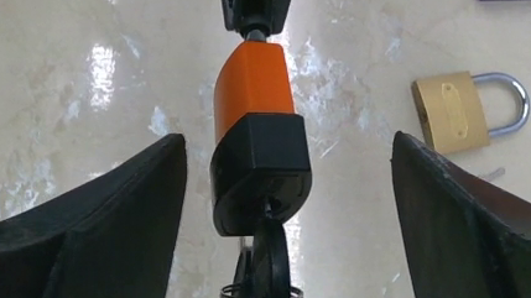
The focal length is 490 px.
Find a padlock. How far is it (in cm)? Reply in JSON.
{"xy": [447, 99], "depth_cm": 41.1}
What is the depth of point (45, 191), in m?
0.37
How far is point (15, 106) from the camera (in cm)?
38.4
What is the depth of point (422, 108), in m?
0.41
